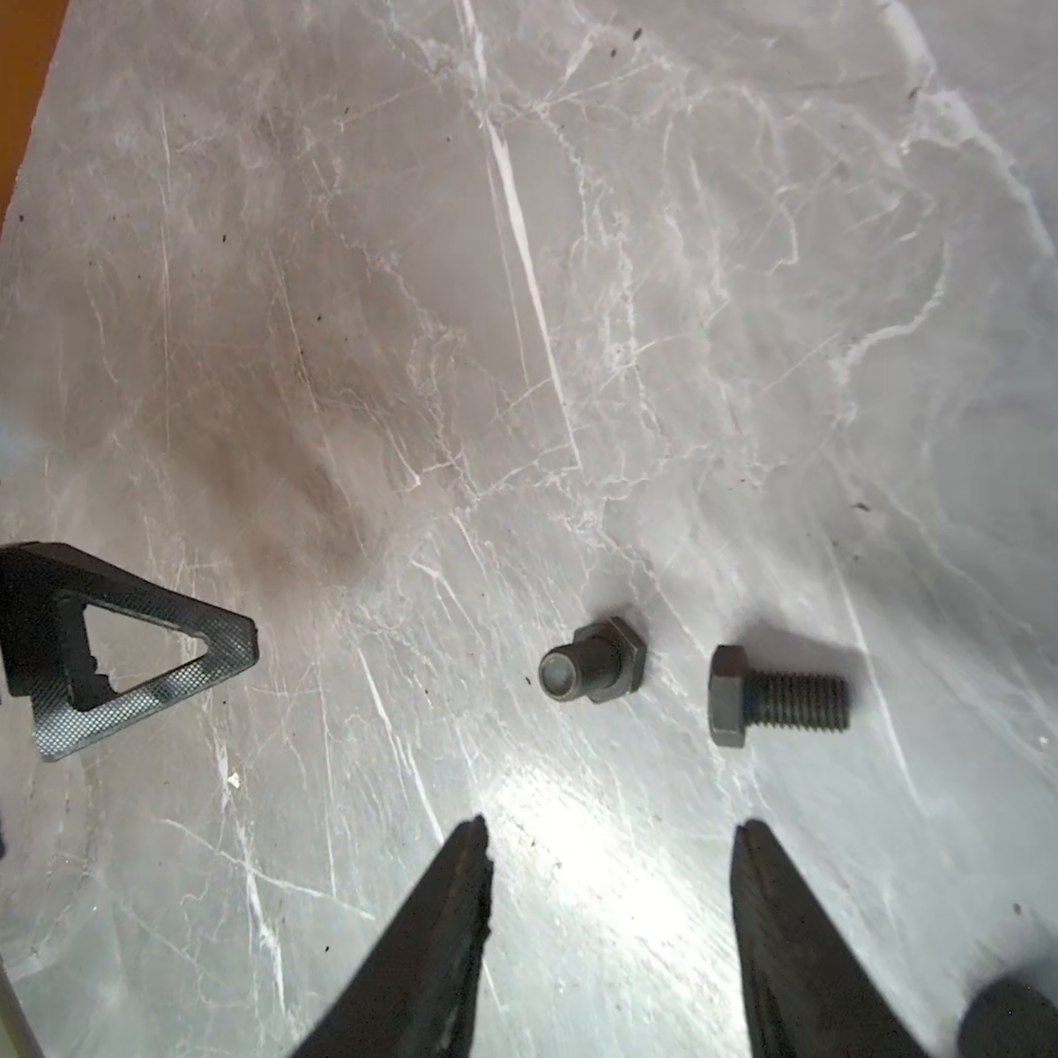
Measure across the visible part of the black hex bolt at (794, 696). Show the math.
Real span ≈ 3.4 cm
Endpoints: (708, 696), (847, 696)
Apparent span = 847 − 708 = 139 px
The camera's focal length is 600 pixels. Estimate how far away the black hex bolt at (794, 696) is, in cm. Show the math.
Distance = focal length × real span ÷ apparent span = 600 × 3.4 ÷ 139 = 14.7 cm
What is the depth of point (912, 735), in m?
0.148
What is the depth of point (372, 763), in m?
0.224
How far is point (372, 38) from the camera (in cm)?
25.9
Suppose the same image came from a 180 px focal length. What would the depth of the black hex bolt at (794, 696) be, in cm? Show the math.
Distance = focal length × real span ÷ apparent span = 180 × 3.4 ÷ 139 = 4.4 cm
